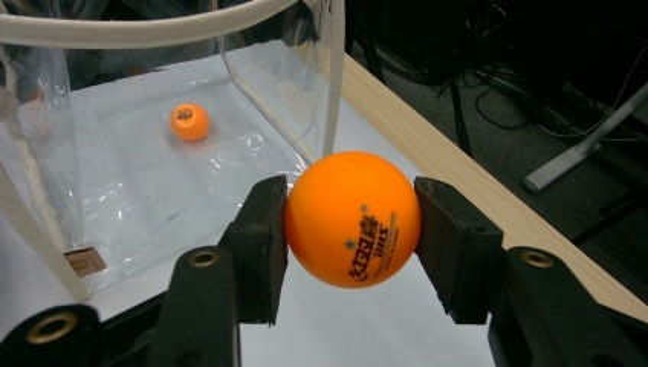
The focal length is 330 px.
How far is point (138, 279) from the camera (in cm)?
27.5
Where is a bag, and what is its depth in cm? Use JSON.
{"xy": [123, 194], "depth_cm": 32.1}
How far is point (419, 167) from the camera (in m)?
0.42
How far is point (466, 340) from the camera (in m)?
0.28
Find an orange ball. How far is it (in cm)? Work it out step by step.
Position in the image: (190, 118)
Edges: (170, 121), (208, 121)
Apparent size = 208 − 170 = 38 px
True size ≈ 3.8 cm
Depth = focal length × true size / apparent size = 330 × 3.8 / 38 = 33.0 cm
